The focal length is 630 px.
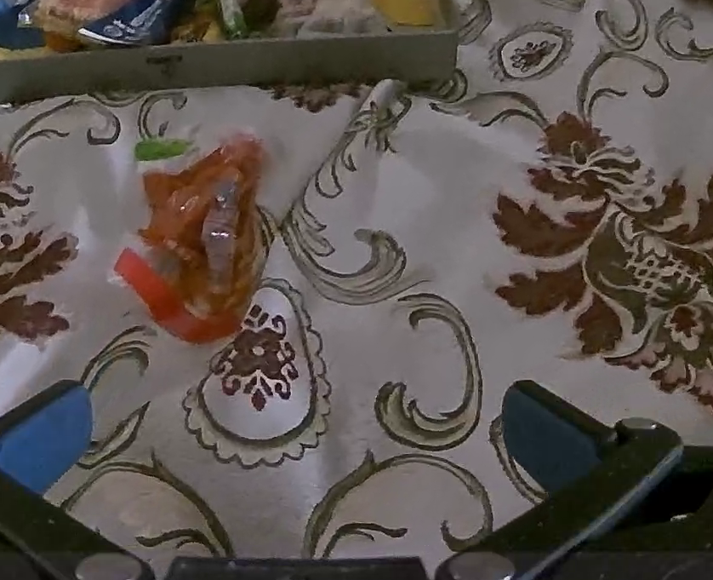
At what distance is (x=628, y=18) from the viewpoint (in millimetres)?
381

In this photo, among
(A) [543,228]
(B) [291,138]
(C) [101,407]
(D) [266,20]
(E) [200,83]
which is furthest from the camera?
(D) [266,20]

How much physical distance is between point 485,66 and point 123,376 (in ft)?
0.995

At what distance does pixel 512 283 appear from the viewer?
287mm

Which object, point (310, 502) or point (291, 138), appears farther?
point (291, 138)

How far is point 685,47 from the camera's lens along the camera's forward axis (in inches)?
13.84

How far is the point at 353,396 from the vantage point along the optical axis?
24.7cm

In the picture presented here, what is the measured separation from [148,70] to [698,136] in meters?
0.339

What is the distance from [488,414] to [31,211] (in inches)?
10.01

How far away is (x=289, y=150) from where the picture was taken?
0.343 metres

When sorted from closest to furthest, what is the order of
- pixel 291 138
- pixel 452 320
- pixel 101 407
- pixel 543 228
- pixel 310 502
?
pixel 310 502
pixel 101 407
pixel 452 320
pixel 543 228
pixel 291 138

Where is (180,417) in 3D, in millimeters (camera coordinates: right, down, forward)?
(-63, 47, 222)

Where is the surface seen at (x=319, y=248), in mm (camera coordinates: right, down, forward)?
(-17, -19, 293)

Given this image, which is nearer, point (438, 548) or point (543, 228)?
point (438, 548)

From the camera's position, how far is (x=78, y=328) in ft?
0.880

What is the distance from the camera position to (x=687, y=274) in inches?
10.57

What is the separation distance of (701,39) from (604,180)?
0.129m

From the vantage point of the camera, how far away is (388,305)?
0.907 feet

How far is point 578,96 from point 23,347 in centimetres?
33.3

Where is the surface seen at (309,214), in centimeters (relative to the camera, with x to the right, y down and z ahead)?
(-2.2, -3.6, 30.1)

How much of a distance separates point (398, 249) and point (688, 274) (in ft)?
0.460

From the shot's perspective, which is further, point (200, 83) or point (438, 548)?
point (200, 83)

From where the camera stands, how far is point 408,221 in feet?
1.016
